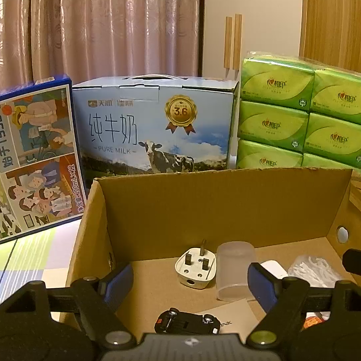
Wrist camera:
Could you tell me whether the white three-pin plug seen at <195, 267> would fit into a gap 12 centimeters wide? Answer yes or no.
yes
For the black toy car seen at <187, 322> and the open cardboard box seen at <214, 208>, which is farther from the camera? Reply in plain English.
The open cardboard box is the more distant one.
